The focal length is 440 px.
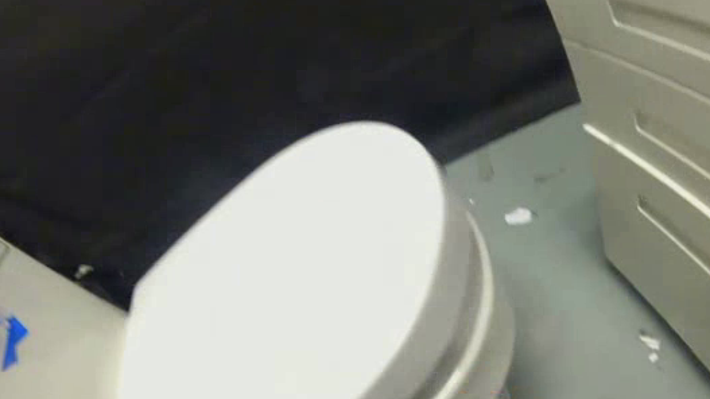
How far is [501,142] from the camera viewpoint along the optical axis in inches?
42.47

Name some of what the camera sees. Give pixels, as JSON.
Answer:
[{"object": "toilet", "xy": [253, 380]}]

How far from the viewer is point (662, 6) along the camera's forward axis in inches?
8.22

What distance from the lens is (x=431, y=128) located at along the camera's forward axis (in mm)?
1110

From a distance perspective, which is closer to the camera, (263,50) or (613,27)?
(613,27)

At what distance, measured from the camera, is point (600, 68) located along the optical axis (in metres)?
0.349

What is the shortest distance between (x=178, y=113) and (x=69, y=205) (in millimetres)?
430

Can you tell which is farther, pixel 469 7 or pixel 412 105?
pixel 412 105

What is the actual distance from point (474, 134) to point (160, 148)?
78.0 cm

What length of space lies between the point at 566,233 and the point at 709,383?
0.423 metres

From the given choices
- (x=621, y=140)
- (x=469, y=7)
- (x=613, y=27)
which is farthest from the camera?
(x=469, y=7)

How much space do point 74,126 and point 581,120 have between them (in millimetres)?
1211

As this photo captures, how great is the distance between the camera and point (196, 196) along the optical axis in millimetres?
1085

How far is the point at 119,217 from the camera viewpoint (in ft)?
3.488

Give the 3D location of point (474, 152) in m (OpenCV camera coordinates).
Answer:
(0.305, -0.142, 1.101)

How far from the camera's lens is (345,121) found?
1045mm

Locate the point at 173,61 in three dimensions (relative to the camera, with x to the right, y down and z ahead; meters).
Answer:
(-0.383, -0.345, 0.843)

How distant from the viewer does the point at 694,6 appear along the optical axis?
17.8 centimetres
